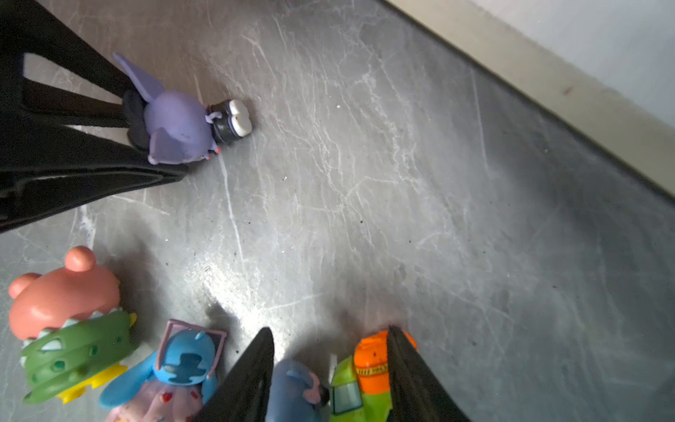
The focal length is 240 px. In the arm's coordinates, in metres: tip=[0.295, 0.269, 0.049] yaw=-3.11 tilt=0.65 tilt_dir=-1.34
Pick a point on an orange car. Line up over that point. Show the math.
Orange car: pixel (371, 361)
Where the gripper would land: (336, 313)
Gap right in the image ~ 0.017 m
Gap up in the image ~ -0.013 m
Image right, in the arm's axes = (cos(yaw), sin(yaw)) = (cos(-3.11), sin(-3.11)) = (-1.000, -0.032)
Image up, in the arm's axes = (-sin(yaw), cos(yaw)) = (0.032, -1.000)
Move = gap right * image right + gap up * image up = 0.017 * (-1.000, -0.032) + (-0.013) * (0.032, -1.000) = (-0.017, 0.012) m
Goal = tip + move = (0.295, 0.269) + (-0.017, 0.012) = (0.278, 0.281) m
Distance to move = sqrt((-0.017)**2 + 0.012**2) = 0.021 m
Lined up already (within 0.02 m)? 0.021 >= 0.02, so no
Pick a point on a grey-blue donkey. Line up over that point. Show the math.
Grey-blue donkey: pixel (292, 387)
Where the gripper would land: (336, 313)
Gap right in the image ~ -0.017 m
Gap up in the image ~ -0.020 m
Image right, in the arm's axes = (cos(yaw), sin(yaw)) = (cos(-3.11), sin(-3.11)) = (-1.000, -0.032)
Image up, in the arm's axes = (-sin(yaw), cos(yaw)) = (0.032, -1.000)
Move = gap right * image right + gap up * image up = -0.017 * (-1.000, -0.032) + (-0.020) * (0.032, -1.000) = (0.016, 0.021) m
Goal = tip + move = (0.295, 0.269) + (0.016, 0.021) = (0.311, 0.290) m
Distance to move = sqrt(0.016**2 + 0.021**2) = 0.026 m
Lined up already (within 0.02 m)? 0.026 >= 0.02, so no
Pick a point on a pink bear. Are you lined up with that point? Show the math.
Pink bear: pixel (62, 295)
Where the gripper would land: (336, 313)
Gap right in the image ~ -0.134 m
Gap up in the image ~ 0.012 m
Image right, in the arm's axes = (cos(yaw), sin(yaw)) = (cos(-3.11), sin(-3.11)) = (-1.000, -0.032)
Image up, in the arm's axes = (-sin(yaw), cos(yaw)) = (0.032, -1.000)
Move = gap right * image right + gap up * image up = -0.134 * (-1.000, -0.032) + 0.012 * (0.032, -1.000) = (0.134, -0.008) m
Goal = tip + move = (0.295, 0.269) + (0.134, -0.008) = (0.429, 0.261) m
Distance to move = sqrt(0.134**2 + (-0.008)**2) = 0.134 m
Lined up (within 0.02 m)? 0.134 >= 0.02, so no
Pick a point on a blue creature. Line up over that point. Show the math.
Blue creature: pixel (186, 361)
Where the gripper would land: (336, 313)
Gap right in the image ~ -0.071 m
Gap up in the image ~ -0.016 m
Image right, in the arm's axes = (cos(yaw), sin(yaw)) = (cos(-3.11), sin(-3.11)) = (-1.000, -0.032)
Image up, in the arm's axes = (-sin(yaw), cos(yaw)) = (0.032, -1.000)
Move = gap right * image right + gap up * image up = -0.071 * (-1.000, -0.032) + (-0.016) * (0.032, -1.000) = (0.070, 0.018) m
Goal = tip + move = (0.295, 0.269) + (0.070, 0.018) = (0.365, 0.287) m
Distance to move = sqrt(0.070**2 + 0.018**2) = 0.072 m
Lined up already (within 0.02 m)? 0.072 >= 0.02, so no
